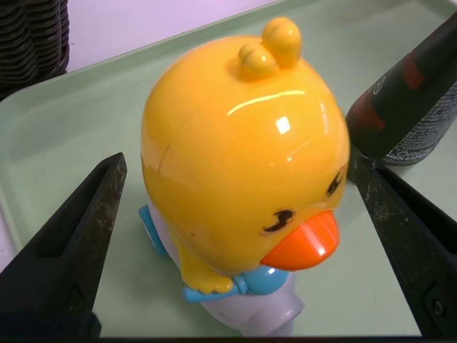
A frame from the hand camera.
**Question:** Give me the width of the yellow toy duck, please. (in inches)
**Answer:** 1.9 inches.

